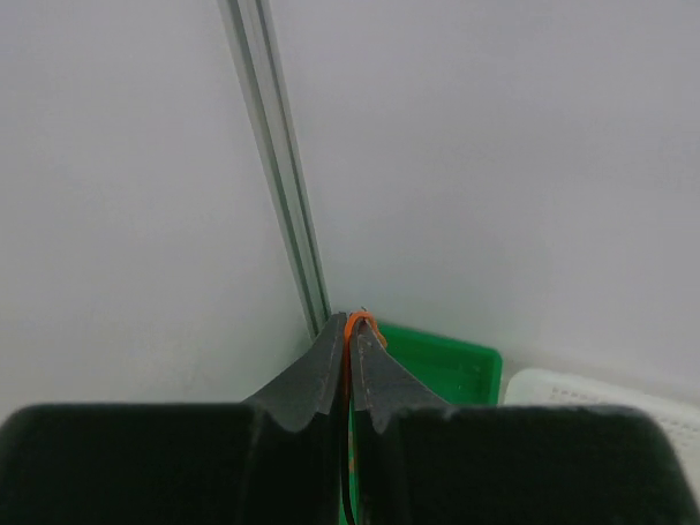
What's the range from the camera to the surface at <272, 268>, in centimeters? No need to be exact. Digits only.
55
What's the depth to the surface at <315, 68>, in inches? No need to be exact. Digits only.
16
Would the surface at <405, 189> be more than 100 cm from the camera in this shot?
No
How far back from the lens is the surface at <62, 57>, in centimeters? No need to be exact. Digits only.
26
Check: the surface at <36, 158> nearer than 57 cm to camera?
Yes
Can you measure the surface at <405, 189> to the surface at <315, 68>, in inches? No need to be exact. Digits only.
6
